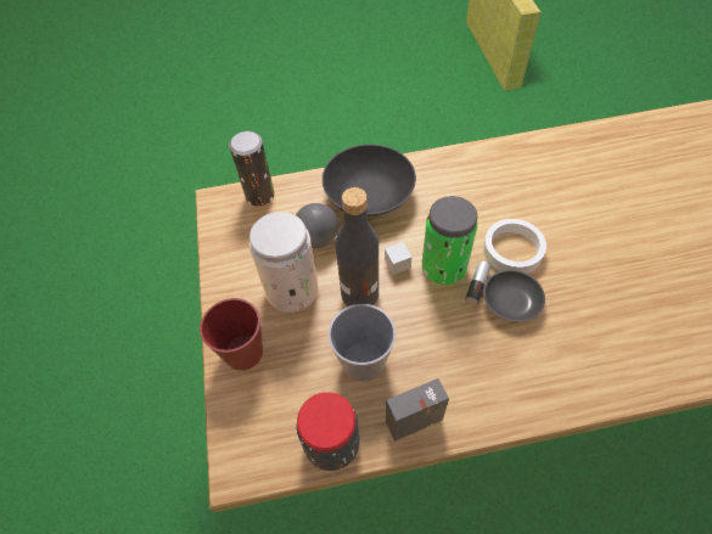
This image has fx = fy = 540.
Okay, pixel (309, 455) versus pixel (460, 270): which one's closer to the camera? Pixel (309, 455)
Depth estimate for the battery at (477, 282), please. 83.2cm
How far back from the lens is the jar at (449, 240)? 75.7cm
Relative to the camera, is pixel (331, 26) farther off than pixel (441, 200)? Yep
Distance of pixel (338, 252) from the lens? 72.9cm
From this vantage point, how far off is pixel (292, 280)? 76.1cm
